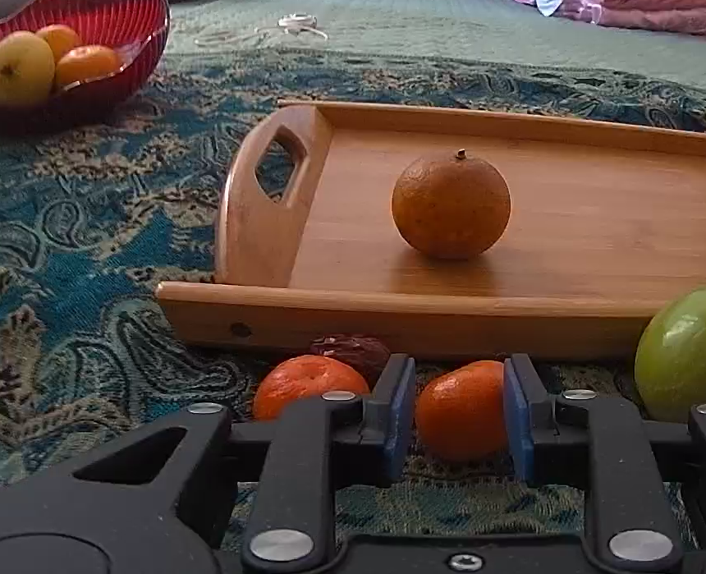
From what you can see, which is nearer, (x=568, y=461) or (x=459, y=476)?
(x=568, y=461)

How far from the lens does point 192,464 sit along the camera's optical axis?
0.084 metres

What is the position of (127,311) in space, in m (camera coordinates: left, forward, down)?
(0.091, 0.234, 0.011)

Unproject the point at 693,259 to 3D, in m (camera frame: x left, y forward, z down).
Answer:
(-0.172, 0.278, -0.011)

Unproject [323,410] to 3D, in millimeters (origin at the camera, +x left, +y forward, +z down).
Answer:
(5, 104, 21)

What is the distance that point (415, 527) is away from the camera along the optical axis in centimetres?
16.1

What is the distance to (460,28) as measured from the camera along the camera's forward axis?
39.75 inches

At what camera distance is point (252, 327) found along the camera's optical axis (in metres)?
0.218

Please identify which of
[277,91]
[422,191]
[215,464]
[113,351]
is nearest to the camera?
[215,464]

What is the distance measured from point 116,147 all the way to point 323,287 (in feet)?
0.787

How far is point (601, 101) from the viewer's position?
0.575 m

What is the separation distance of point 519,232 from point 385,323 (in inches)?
4.72

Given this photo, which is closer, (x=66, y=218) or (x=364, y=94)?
(x=66, y=218)

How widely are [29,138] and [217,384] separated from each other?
1.144 ft

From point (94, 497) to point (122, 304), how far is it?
0.579 ft

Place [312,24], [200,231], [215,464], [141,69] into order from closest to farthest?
[215,464] → [200,231] → [141,69] → [312,24]

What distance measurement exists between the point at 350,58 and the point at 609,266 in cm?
50.3

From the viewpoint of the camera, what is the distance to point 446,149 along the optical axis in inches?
15.77

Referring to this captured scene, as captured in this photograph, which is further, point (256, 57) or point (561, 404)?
point (256, 57)

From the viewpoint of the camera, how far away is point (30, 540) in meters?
0.062

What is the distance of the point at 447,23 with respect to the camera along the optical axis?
3.458ft

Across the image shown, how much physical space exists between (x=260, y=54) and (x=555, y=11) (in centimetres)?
95.7

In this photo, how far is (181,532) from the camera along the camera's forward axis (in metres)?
0.067
